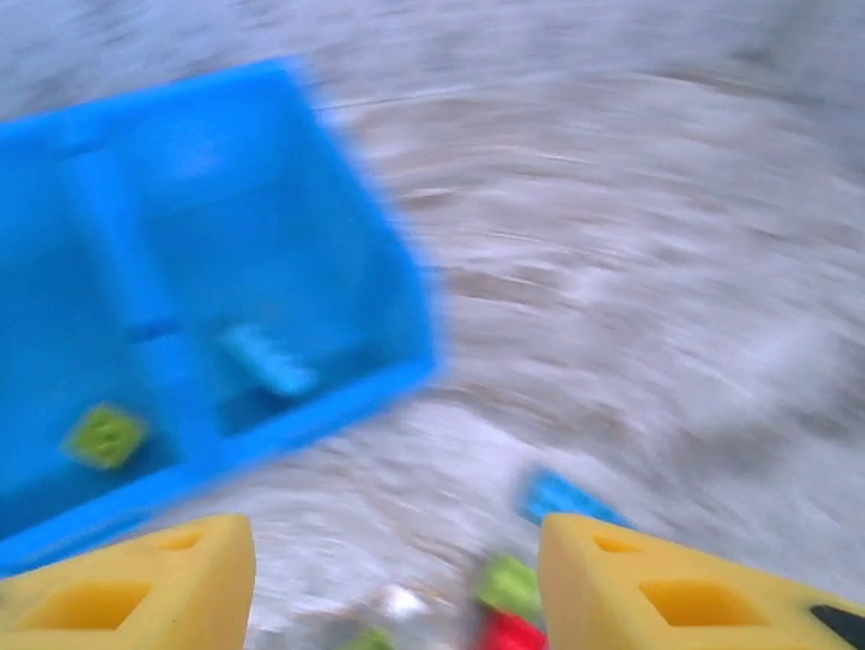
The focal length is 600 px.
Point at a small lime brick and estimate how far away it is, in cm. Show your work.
Pixel: (108, 435)
Endpoints: (80, 421), (131, 455)
Span in the image = √((131 - 80)² + (455 - 421)²) = 61 px
Physical span ≈ 3.7 cm
Depth = focal length · physical span / span in the image = 600 · 3.7 / 61 = 36.4 cm
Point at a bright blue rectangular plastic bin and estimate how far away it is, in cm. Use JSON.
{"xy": [26, 313], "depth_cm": 41.5}
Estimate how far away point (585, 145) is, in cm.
58.3
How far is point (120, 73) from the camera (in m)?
0.474
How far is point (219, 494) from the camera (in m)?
0.377
